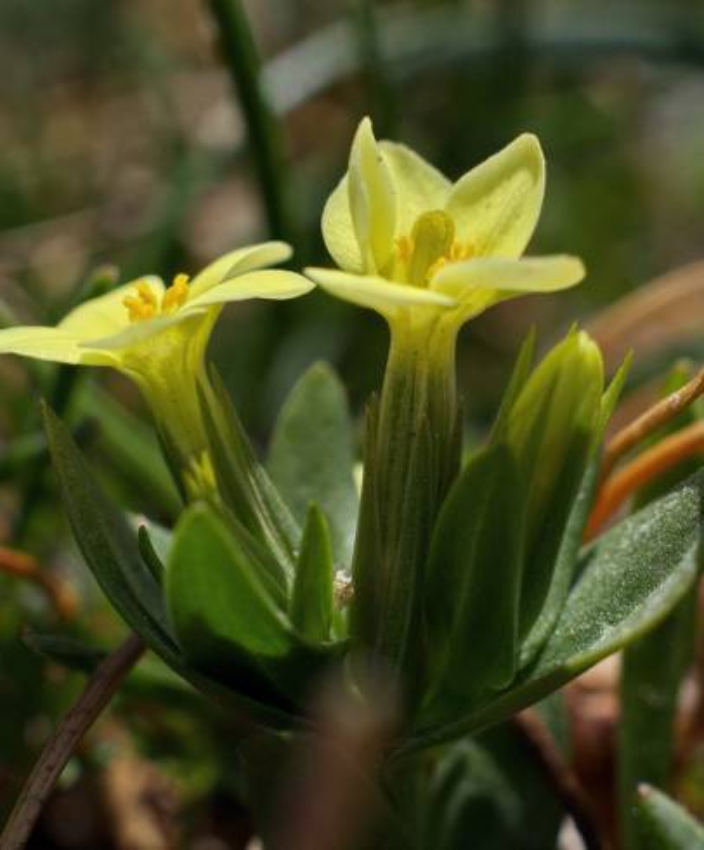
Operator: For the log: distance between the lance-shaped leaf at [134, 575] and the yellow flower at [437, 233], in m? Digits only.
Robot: 0.022
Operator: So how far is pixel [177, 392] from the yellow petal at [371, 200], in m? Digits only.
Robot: 0.014
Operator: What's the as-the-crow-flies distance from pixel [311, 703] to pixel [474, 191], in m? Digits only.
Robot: 0.026
